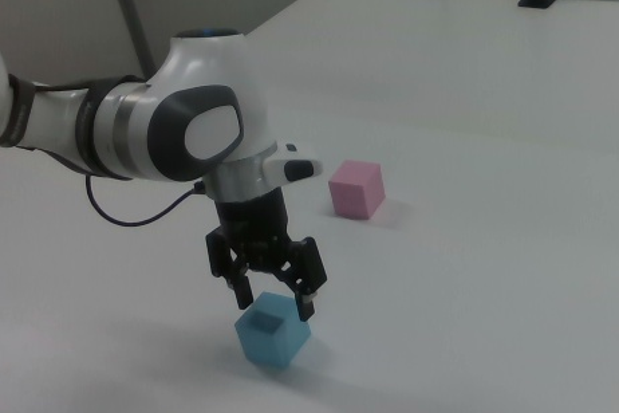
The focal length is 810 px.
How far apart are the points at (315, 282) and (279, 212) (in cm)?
8.9
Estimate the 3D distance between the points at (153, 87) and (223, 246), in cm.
25.4
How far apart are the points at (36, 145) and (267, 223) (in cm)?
24.6
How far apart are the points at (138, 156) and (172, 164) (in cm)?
3.1
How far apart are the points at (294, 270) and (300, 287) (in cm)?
2.2
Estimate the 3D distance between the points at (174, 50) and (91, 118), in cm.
10.3
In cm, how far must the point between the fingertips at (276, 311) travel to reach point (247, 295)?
4.5
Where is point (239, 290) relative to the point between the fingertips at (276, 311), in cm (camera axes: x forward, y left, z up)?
0.2, 4.6, 2.5
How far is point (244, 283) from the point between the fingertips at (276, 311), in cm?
5.3
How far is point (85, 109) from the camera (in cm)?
78.7
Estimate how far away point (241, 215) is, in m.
0.880
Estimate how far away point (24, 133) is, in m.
0.744
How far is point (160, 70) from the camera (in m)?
0.791
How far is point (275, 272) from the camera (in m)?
0.921
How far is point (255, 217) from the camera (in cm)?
88.5
